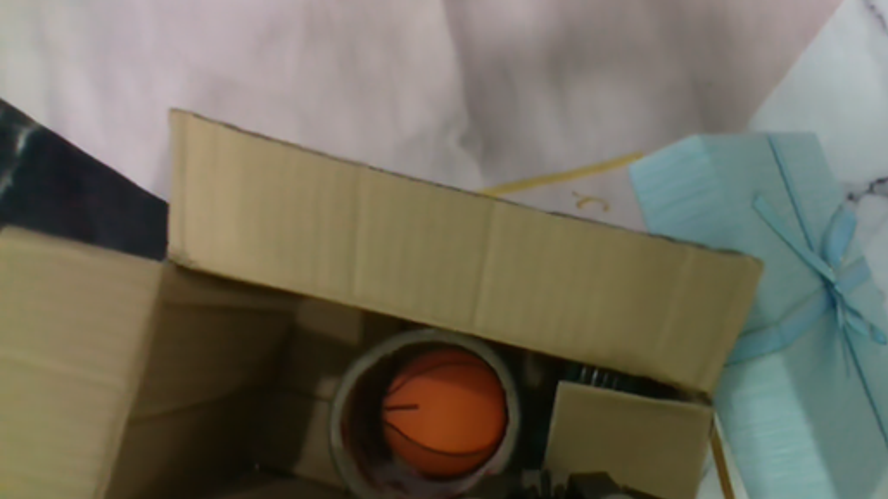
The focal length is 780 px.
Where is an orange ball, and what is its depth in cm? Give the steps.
Pixel: (443, 399)
Edges: (444, 349), (444, 477)
Size in pixels = 477 − 349 = 128 px
True size ≈ 6.0 cm
Depth = focal length × true size / size in pixels = 780 × 6.0 / 128 = 36.6 cm
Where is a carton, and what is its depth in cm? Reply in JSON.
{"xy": [175, 360], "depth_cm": 30.2}
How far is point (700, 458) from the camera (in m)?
0.275
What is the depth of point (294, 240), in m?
0.269
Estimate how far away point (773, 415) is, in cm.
27.4
